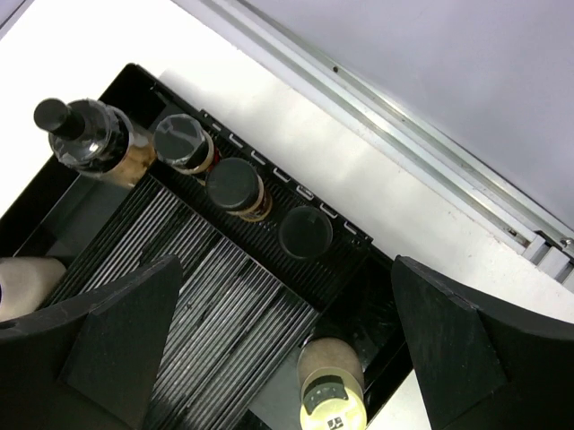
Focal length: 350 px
How far do the fingertips need to slide left or right to match up with the pale-yellow-capped bottle at x=332, y=396?
1. left 3.4 cm 2. right 3.4 cm
2. right 3.4 cm
How far ahead of the fingertips, along the approach axis, is the taller black-capped bottle at x=91, y=142?
1. 1.8 cm 2. 6.9 cm 3. 3.5 cm 4. 13.7 cm
4. 13.7 cm
Exercise: find the lateral displacement from the fingertips to the metal rail at x=421, y=152.
1. left 14.9 cm 2. right 14.9 cm
2. right 14.9 cm
Tell me how much farther the gripper must advance to line up with the metal rail at x=421, y=152.
1. 89.4 cm 2. 56.1 cm 3. 35.3 cm 4. 22.1 cm
4. 22.1 cm
How should I move, left or right, to get my gripper in line with the taller black-capped bottle at x=91, y=142?
1. right 2. left
2. left
